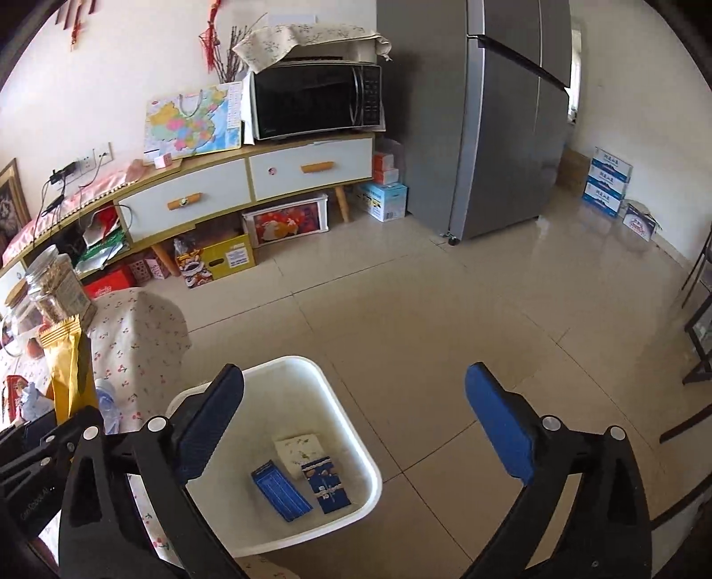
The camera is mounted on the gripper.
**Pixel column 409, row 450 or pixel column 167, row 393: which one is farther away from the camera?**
pixel column 409, row 450

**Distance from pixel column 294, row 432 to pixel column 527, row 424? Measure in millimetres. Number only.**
474

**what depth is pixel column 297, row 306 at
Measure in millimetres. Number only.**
795

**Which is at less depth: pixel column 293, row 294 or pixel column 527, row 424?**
pixel column 527, row 424

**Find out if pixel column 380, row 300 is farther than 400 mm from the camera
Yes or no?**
Yes.

